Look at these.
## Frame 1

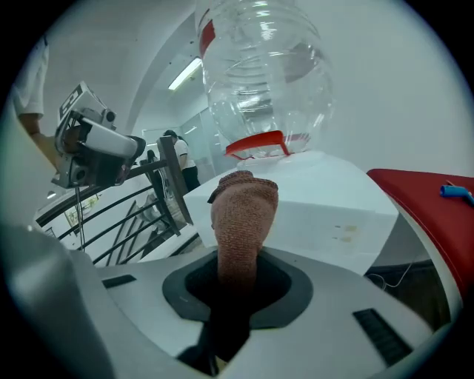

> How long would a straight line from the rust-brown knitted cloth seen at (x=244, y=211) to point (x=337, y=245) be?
4.0 inches
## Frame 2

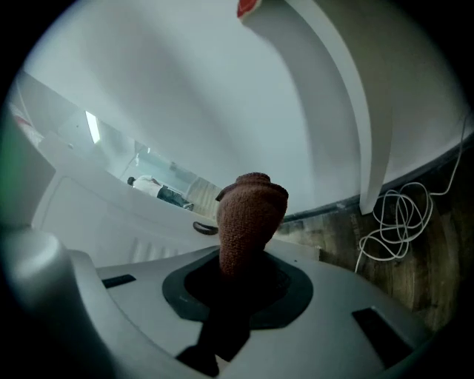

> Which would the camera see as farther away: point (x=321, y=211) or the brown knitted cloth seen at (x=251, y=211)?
point (x=321, y=211)
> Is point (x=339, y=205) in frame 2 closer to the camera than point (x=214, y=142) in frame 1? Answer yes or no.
yes
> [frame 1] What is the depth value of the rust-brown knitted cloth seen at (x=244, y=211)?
2.4 inches
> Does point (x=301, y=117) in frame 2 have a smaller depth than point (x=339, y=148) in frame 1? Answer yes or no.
yes
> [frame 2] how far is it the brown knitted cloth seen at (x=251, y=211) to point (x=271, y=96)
7.8 inches
